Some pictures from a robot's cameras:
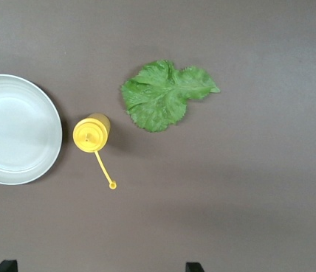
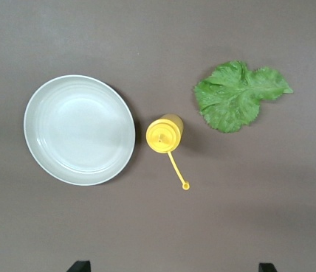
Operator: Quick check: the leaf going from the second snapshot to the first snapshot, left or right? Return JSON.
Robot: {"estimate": "left"}
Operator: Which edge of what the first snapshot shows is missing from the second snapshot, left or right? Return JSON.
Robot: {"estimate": "right"}
